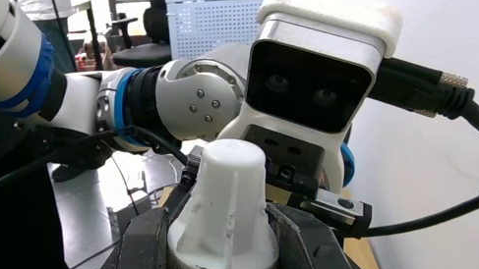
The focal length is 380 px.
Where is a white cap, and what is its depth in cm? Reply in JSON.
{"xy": [221, 238], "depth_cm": 8.3}
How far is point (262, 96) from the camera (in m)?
0.152
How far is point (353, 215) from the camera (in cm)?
14.9
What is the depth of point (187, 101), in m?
0.263
